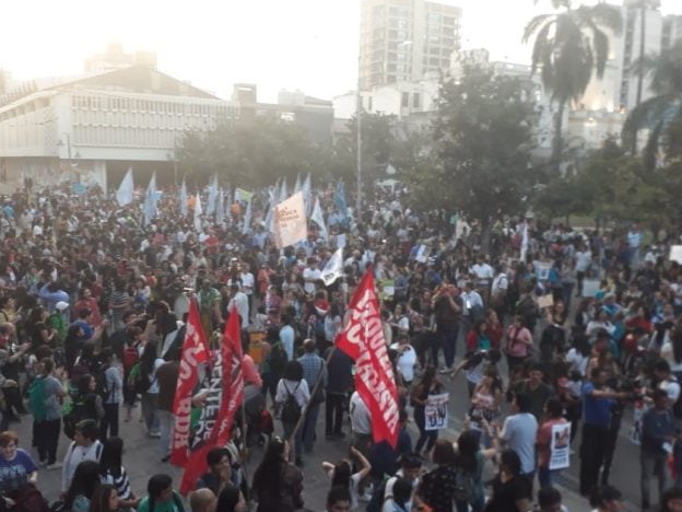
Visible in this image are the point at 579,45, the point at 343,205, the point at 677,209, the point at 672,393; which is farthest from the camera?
the point at 579,45

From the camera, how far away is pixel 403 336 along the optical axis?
10082 millimetres

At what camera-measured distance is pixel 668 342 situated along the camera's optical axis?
10.6 m

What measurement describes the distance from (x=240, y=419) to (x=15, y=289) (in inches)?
275

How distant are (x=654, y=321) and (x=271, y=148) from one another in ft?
109

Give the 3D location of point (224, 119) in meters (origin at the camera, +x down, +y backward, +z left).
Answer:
(-8.93, -49.11, 7.65)

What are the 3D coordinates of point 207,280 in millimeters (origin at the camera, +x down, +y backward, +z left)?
(439, -13293, 2392)

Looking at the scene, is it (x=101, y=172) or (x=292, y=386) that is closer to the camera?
(x=292, y=386)

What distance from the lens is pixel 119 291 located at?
1311cm

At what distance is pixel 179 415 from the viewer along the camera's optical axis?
654 centimetres

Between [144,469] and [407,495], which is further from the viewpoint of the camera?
[144,469]

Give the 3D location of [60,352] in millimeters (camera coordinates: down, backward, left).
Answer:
(1342, -10263, 3891)

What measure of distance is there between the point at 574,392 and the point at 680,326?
2821 mm

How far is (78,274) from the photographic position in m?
14.5

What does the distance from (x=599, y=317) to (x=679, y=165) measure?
12534 millimetres

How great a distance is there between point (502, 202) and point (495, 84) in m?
3.75

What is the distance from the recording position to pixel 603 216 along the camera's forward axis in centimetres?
2381

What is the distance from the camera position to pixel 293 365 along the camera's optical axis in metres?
8.35

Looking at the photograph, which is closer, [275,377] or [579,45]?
[275,377]

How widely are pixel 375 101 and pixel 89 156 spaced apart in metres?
37.3

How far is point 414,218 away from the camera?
1155 inches

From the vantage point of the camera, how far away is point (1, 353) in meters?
9.05

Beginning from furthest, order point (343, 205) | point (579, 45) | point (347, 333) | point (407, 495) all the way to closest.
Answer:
point (579, 45) → point (343, 205) → point (347, 333) → point (407, 495)
